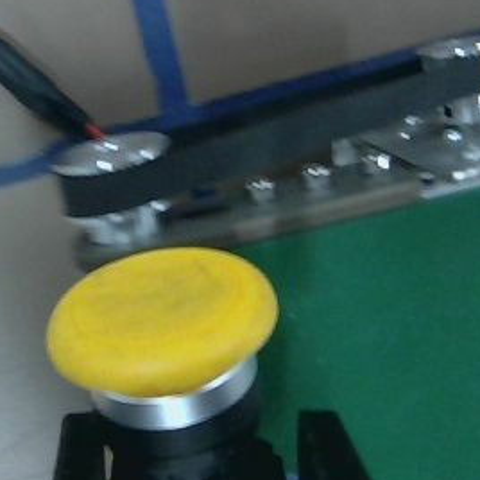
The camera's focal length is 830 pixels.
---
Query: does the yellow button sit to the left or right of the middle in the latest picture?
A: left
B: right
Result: A
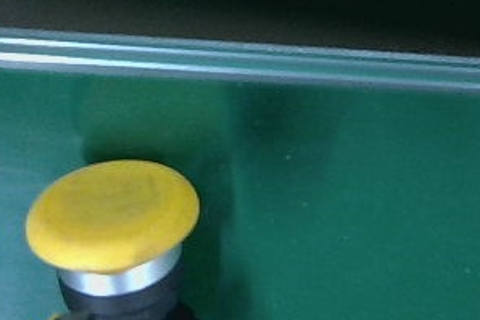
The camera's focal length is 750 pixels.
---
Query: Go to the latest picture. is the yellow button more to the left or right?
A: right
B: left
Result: B
